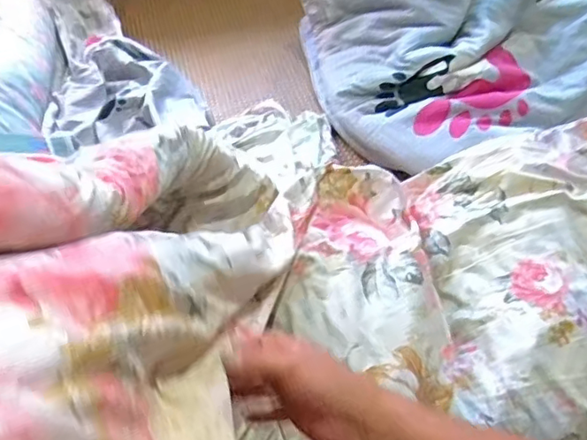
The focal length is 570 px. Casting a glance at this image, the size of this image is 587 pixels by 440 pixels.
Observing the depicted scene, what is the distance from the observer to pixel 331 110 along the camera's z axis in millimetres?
1154

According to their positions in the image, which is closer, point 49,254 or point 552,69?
point 49,254

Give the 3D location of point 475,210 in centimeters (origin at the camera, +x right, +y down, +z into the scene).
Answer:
(27.6, -1.3, 85.4)

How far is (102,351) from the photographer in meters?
0.305

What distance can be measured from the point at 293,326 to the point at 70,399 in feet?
1.506

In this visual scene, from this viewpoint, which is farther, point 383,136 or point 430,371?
point 383,136

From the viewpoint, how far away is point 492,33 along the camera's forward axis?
3.642 ft

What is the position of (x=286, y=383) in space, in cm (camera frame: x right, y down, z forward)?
(-0.4, 12.1, 42.0)

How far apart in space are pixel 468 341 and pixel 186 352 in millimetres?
475

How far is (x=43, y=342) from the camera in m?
0.279

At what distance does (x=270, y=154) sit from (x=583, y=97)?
1.991 feet

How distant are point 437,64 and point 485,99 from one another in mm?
113

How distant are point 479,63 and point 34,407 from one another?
40.25 inches

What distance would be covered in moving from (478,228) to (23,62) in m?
0.952

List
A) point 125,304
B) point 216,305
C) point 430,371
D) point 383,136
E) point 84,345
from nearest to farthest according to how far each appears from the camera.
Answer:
point 84,345 < point 125,304 < point 216,305 < point 430,371 < point 383,136

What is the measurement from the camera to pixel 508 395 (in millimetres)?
672

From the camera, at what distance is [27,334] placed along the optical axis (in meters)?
0.280

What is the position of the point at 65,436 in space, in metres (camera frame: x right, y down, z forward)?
(-0.103, 0.098, 0.262)

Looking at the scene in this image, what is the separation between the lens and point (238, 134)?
118.5 cm

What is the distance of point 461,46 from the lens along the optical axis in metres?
1.091

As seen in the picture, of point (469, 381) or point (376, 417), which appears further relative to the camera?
point (469, 381)

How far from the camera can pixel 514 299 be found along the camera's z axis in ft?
2.474

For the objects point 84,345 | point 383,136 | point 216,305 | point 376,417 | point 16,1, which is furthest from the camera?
point 16,1
